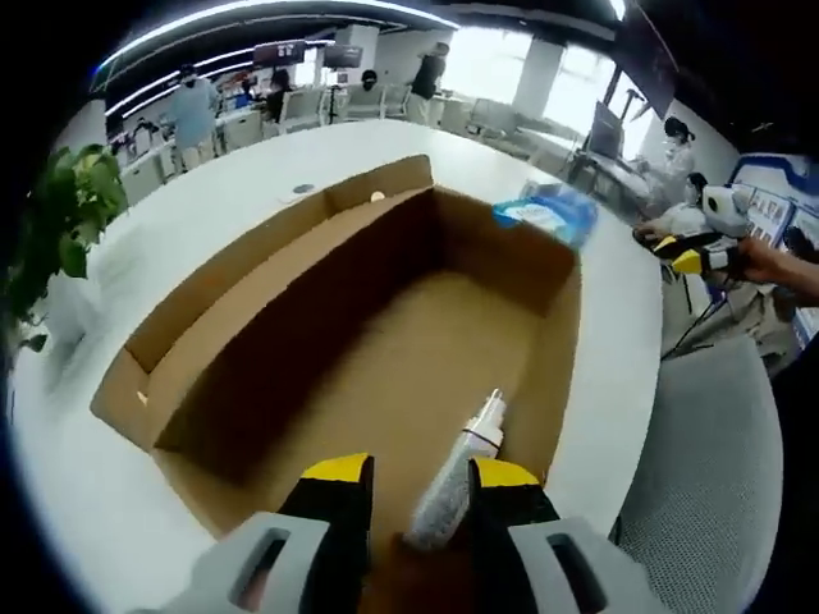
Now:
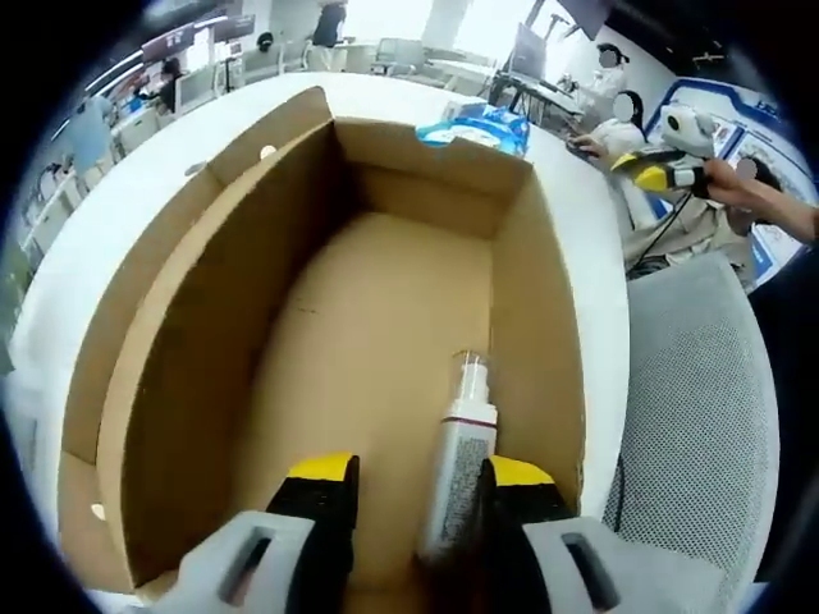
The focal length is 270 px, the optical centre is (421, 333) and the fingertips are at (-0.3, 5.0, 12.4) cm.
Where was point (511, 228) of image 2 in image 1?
[555, 307]
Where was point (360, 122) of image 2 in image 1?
[453, 193]
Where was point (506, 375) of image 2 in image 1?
[518, 413]
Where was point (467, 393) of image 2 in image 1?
[485, 417]
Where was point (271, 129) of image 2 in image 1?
[383, 179]
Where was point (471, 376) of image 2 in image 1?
[492, 406]
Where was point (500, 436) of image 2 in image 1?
[500, 455]
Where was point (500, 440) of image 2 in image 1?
[499, 457]
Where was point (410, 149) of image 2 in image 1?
[487, 222]
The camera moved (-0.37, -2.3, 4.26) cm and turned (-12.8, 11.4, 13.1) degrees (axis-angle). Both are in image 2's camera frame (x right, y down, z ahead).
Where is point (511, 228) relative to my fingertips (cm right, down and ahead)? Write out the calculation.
In image 1: (555, 307)
Lens distortion: too large to triangulate
Depth ~ 18.3 cm
Right of the camera ~ 6.7 cm
Down from the camera ~ -7.8 cm
Offset = (right, down, depth) - fingertips = (6.7, -7.8, 18.3) - (-0.3, 5.0, 12.4) = (7.0, -12.8, 5.9) cm
Between the fingers? no
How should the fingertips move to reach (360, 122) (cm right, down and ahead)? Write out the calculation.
In image 1: (453, 193)
Lens distortion: too large to triangulate
Depth ~ 14.4 cm
Right of the camera ~ -4.3 cm
Down from the camera ~ -14.9 cm
Offset = (right, down, depth) - fingertips = (-4.3, -14.9, 14.4) - (-0.3, 5.0, 12.4) = (-4.0, -19.9, 2.0) cm
Between the fingers? no
